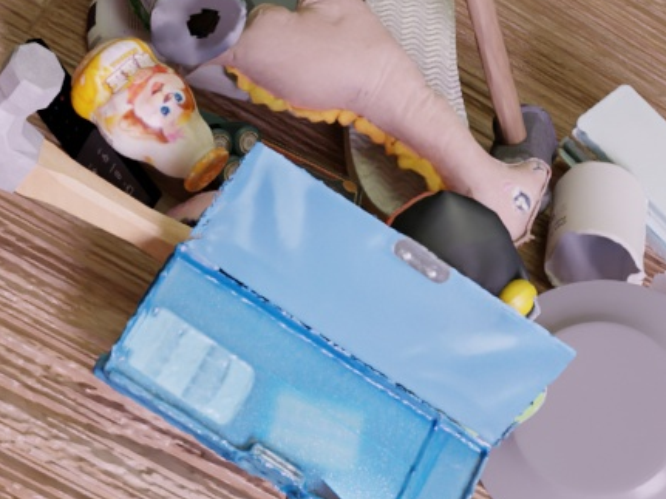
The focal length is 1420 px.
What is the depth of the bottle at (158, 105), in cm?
90.9
